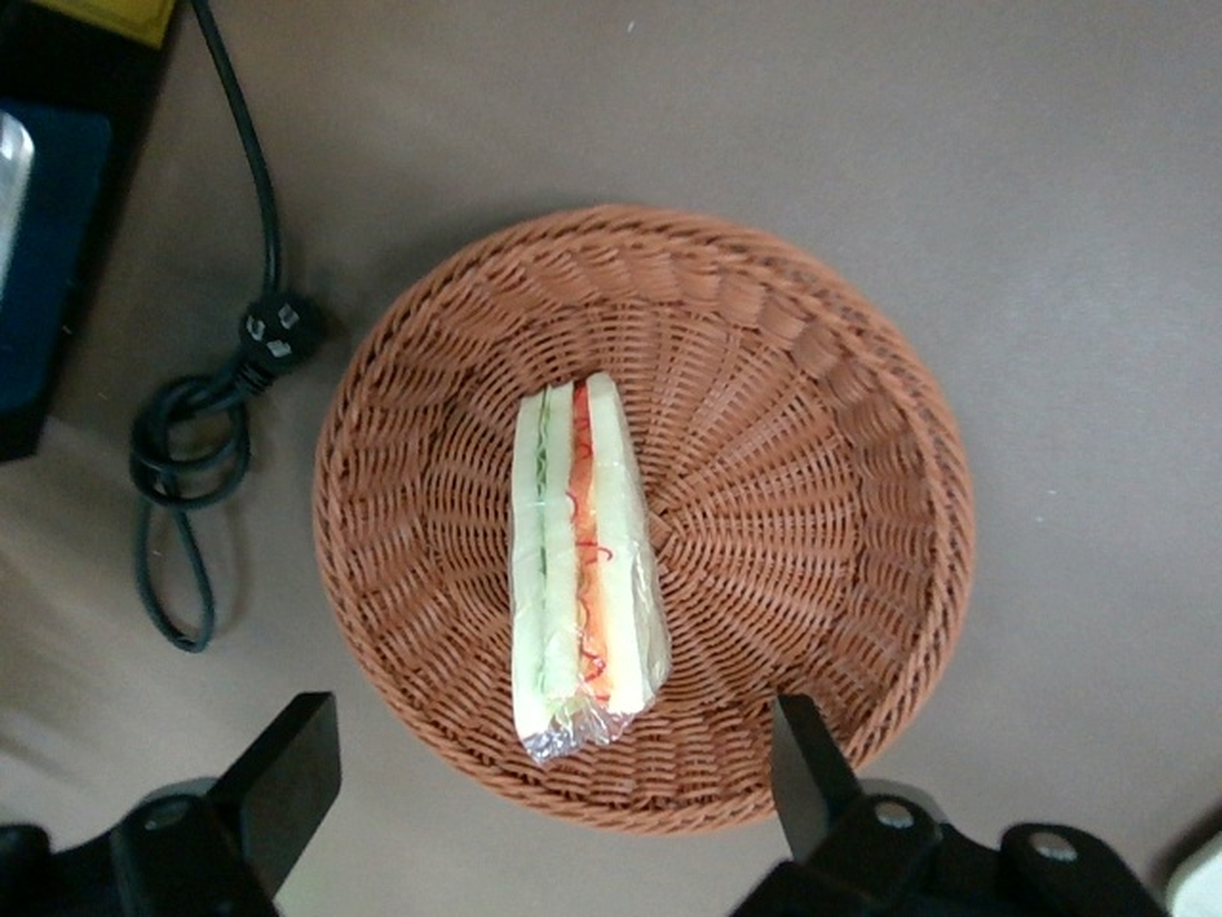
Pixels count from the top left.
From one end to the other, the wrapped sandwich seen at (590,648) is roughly 15.2 cm.
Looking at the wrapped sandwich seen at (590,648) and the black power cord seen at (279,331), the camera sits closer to the wrapped sandwich.
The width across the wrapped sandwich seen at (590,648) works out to 5.8 cm.
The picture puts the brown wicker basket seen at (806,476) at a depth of 34.9 cm.
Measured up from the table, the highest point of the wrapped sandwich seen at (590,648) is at 12.7 cm.
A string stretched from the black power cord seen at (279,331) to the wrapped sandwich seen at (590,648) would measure 22.2 cm.
